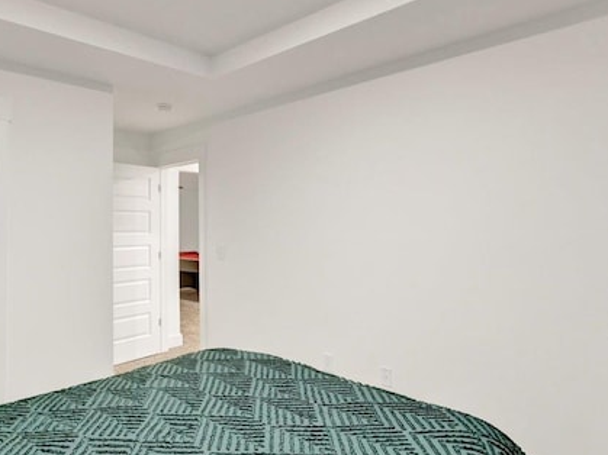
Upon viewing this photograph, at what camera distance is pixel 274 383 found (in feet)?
6.12

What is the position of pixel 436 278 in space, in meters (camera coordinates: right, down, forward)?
(0.78, 0.30, 2.89)

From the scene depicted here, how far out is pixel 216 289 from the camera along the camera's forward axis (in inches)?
172

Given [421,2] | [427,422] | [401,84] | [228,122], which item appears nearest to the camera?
[427,422]

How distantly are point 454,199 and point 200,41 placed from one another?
1888 mm

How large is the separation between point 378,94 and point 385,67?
18cm

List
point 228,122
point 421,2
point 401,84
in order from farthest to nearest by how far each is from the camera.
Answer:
point 228,122, point 401,84, point 421,2

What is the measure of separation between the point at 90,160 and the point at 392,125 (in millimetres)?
2070

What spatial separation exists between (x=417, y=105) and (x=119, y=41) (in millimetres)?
1839

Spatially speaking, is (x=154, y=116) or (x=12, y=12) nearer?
(x=12, y=12)

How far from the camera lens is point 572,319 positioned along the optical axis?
2366mm

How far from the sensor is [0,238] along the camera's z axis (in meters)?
2.95

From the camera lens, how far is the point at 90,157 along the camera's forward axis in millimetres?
3401

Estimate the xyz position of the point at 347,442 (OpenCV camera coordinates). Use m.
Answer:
(0.12, 0.59, 1.35)

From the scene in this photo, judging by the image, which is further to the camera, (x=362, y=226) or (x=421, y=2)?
(x=362, y=226)

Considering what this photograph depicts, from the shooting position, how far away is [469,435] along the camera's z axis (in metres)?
1.40

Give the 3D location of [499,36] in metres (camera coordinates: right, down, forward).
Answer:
(1.06, -1.03, 2.64)

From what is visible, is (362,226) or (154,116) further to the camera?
(154,116)

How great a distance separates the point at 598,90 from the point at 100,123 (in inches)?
120

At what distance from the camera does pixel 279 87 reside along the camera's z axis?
12.0 feet

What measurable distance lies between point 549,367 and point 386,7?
1.97m

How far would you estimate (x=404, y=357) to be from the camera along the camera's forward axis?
3048 millimetres

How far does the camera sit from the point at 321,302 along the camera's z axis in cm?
354
